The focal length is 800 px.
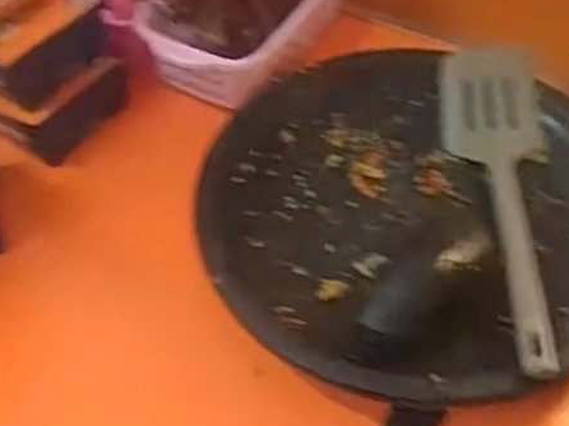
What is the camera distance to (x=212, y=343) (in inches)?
27.79

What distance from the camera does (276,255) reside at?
0.637 m

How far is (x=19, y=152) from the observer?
728 millimetres

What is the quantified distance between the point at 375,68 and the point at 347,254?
19.5 cm

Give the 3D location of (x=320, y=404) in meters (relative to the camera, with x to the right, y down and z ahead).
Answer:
(0.030, 0.160, 0.671)

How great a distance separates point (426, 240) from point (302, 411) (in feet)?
0.672

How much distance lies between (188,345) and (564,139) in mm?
366

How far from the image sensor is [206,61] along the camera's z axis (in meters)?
0.731

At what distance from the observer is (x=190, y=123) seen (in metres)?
0.744

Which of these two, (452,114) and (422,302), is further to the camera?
(452,114)

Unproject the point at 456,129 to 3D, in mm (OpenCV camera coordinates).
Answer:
(153, -75, 721)

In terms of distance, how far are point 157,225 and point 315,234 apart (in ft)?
0.541

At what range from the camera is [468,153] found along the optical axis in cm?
71.9

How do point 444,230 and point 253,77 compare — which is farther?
point 253,77

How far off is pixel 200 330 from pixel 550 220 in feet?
1.011

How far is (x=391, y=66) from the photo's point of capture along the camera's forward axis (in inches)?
29.11

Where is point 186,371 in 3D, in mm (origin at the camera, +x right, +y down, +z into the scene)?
(-86, 140, 702)

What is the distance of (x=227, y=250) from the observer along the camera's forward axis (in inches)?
24.83

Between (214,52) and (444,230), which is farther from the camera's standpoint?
(214,52)

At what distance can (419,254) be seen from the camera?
0.559 meters

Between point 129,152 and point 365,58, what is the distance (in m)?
0.238
